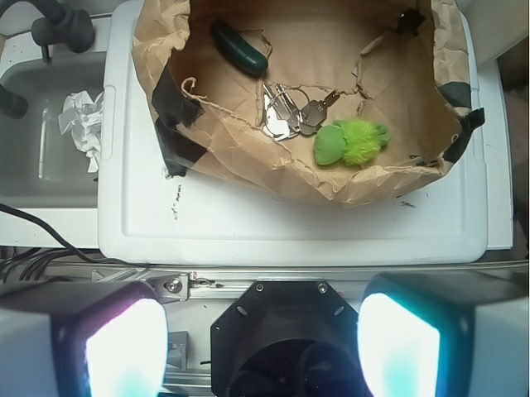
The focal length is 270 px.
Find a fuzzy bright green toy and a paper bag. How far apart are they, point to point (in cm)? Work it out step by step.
Fuzzy bright green toy: at (354, 141), depth ~ 24.8 cm
Paper bag: at (392, 55), depth ~ 27.9 cm
Gap in the image plane ~ 11.5 cm
Depth gap = 27.9 - 24.8 = 3.1 cm
Straight-line distance = sqrt(gap in the image plane**2 + depth gap**2) = sqrt(11.5**2 + 3.1**2) = 11.9 cm
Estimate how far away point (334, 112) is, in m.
0.28
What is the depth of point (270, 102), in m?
0.28
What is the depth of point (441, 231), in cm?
27.2
